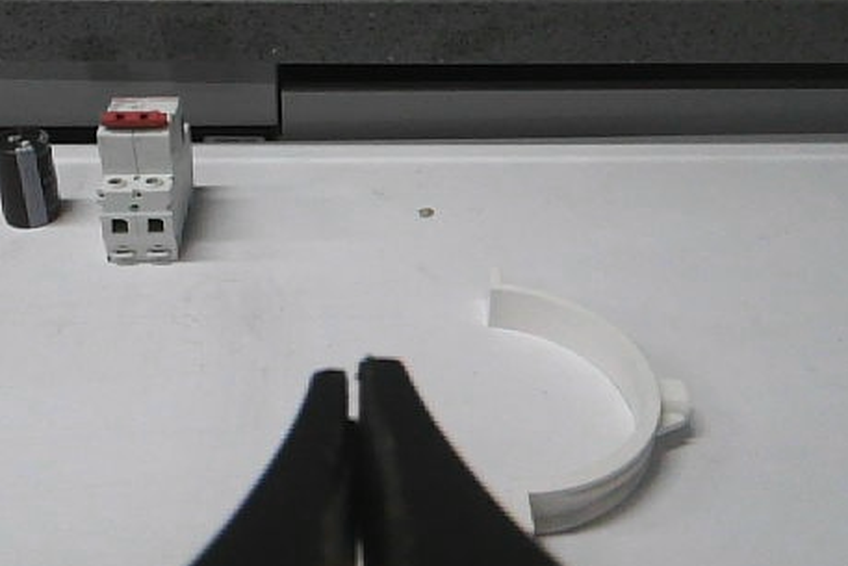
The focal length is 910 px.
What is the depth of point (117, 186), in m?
0.442
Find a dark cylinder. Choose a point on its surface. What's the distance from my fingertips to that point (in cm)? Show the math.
Where the fingertips would meet: pixel (371, 437), depth ≈ 11.7 cm
Dark cylinder: pixel (23, 156), depth ≈ 47.6 cm
Ahead = object depth - fingertip depth = 47.6 - 11.7 = 35.9 cm
Right of the fingertips ≈ -17.2 cm
Down from the fingertips ≈ -4.7 cm
Distance = √(ahead² + right² + down²) = √(35.9² + (-17.2)² + (-4.7)²) = 40.1 cm
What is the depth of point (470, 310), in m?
0.428
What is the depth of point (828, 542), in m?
0.313
